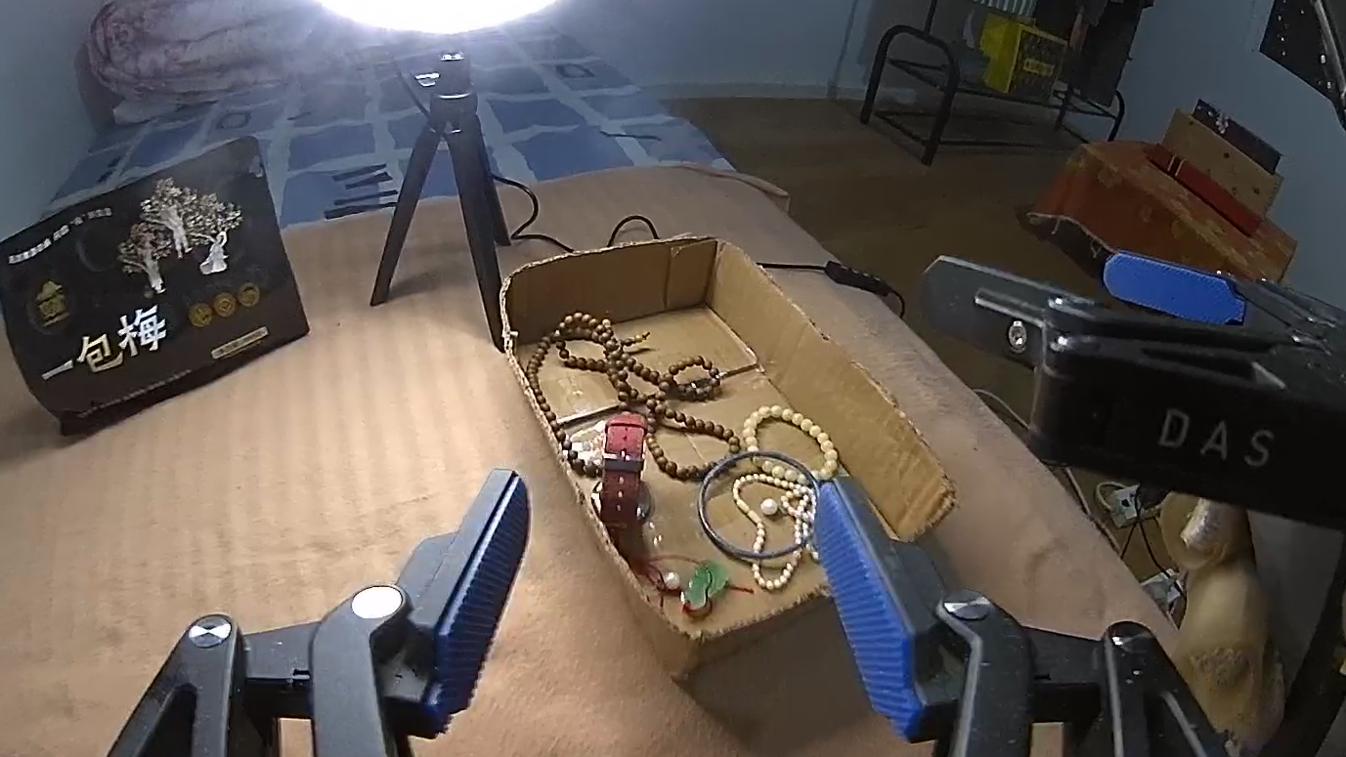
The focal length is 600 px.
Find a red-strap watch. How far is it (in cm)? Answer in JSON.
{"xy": [619, 498], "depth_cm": 27.8}
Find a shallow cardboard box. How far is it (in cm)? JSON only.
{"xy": [701, 300], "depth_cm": 46.5}
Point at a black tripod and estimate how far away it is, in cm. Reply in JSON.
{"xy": [451, 92], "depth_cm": 35.2}
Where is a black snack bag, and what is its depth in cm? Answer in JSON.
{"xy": [152, 286], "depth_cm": 29.7}
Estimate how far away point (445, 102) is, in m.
0.353
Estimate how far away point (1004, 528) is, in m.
0.337
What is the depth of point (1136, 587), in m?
0.301
